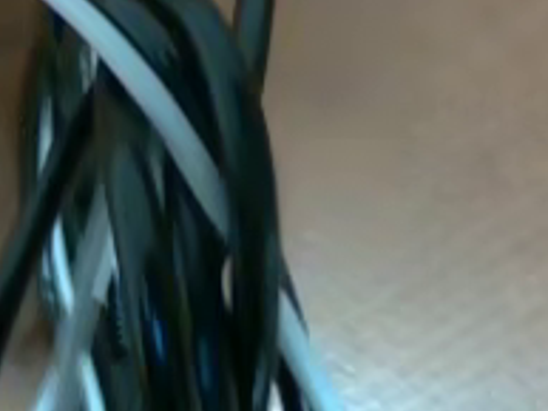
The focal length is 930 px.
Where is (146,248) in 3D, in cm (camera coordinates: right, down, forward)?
(-1.2, 0.4, 8.8)

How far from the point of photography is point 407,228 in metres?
0.215

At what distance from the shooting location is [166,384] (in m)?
0.082

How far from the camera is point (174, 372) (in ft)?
0.270

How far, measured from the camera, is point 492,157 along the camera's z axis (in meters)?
0.216

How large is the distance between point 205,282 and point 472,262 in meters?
0.139

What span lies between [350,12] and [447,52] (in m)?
0.024

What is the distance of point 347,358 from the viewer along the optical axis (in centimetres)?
21.4

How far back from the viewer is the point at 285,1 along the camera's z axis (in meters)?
0.208

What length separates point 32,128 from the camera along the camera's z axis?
0.199 metres

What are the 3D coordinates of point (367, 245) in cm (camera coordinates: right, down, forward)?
(2.1, 0.9, 21.4)

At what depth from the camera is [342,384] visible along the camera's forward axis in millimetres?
215

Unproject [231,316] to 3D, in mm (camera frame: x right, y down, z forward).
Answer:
(-4, 11, 88)

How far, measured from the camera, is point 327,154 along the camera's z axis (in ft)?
0.694
